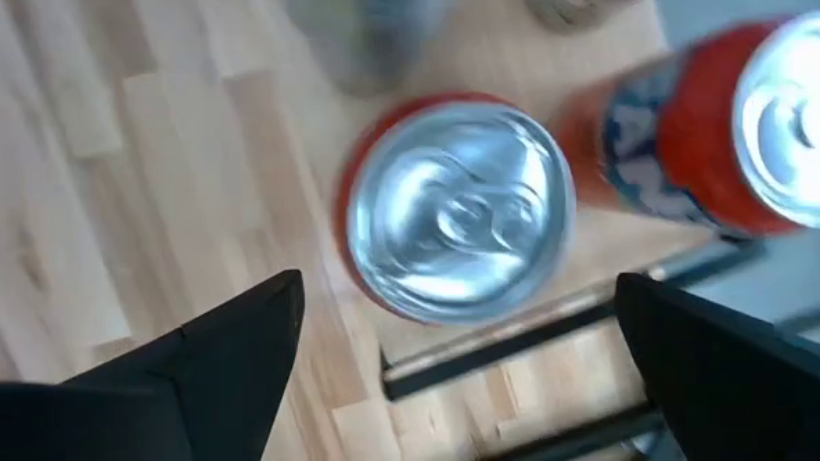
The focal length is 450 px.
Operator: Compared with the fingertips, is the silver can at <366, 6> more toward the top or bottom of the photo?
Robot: top
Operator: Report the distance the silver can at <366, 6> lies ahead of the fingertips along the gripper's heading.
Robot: 0.012 meters
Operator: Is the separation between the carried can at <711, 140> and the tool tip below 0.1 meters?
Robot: yes
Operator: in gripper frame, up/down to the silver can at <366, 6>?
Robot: up: 0.063 meters
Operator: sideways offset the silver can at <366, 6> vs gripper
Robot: left: 0.024 meters
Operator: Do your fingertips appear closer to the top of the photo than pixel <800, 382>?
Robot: yes
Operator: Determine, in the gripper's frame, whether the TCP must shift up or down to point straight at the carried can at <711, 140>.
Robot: up
